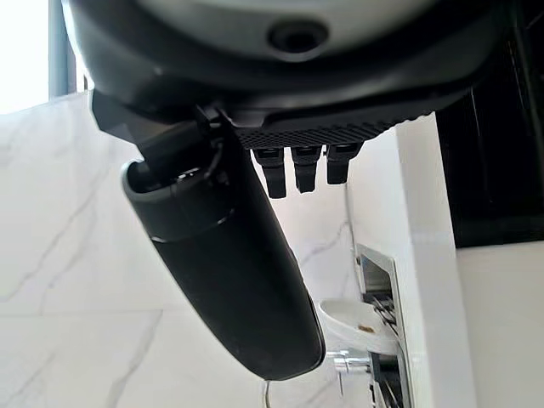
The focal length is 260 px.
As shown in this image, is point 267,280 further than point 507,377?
No

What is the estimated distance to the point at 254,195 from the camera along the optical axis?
63 mm

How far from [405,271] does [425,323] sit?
5.8cm

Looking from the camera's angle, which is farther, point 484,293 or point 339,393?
point 339,393

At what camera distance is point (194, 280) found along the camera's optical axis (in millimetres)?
63

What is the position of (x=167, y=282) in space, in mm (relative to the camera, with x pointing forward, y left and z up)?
(834, 341, -222)

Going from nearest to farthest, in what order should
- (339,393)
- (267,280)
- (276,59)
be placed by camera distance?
(276,59) < (267,280) < (339,393)

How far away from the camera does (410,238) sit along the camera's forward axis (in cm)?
26.2

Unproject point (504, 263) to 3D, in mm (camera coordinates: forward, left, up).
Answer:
(256, -236, -50)

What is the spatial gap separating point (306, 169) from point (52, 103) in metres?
1.235

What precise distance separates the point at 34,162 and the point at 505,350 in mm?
1366

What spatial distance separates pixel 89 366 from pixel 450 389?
104.1cm

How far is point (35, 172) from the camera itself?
0.946 metres

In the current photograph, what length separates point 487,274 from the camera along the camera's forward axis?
255mm

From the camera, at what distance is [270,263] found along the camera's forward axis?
6.6 cm

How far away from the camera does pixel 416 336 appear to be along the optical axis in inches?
10.96

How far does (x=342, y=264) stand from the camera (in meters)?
0.768

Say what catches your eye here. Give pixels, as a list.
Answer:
- plate (357, 321)
